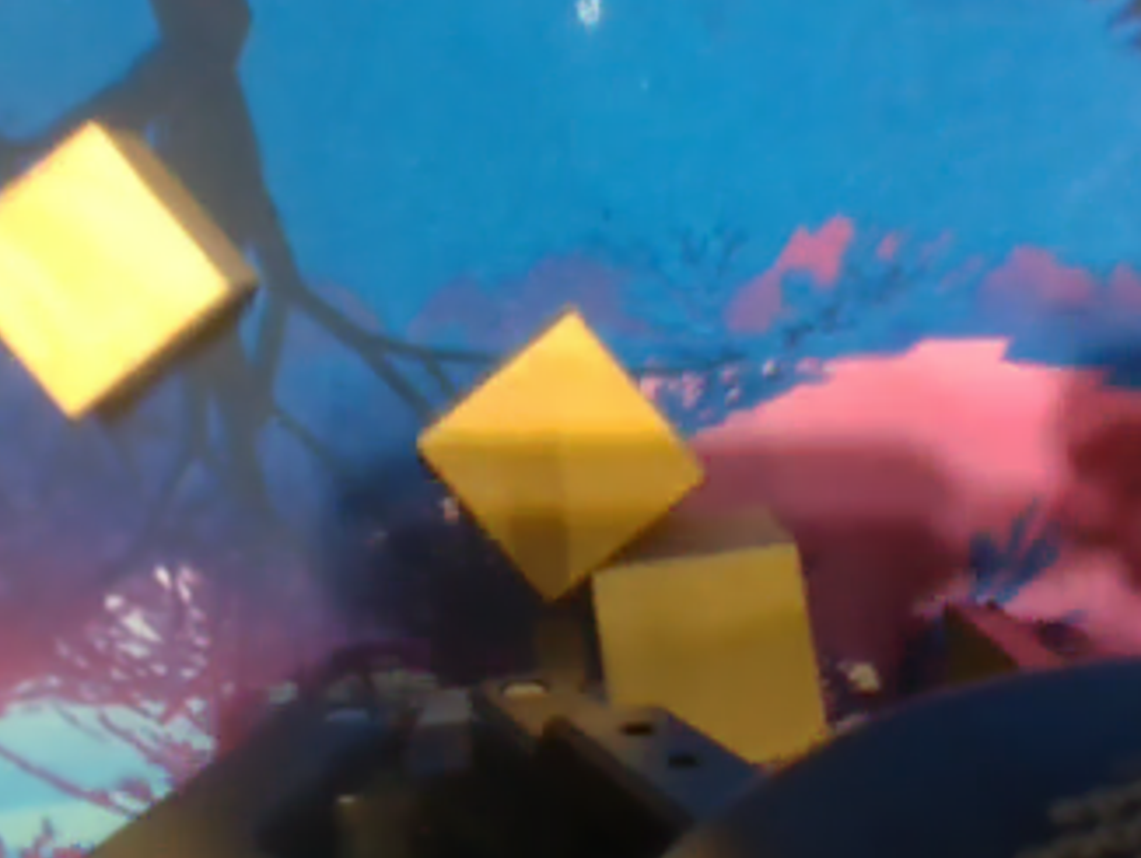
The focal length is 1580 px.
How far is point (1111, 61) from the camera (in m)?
0.247
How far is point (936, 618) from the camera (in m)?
0.251
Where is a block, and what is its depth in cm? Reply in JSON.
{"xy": [96, 267], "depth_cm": 22.1}
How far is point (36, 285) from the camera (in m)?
0.221
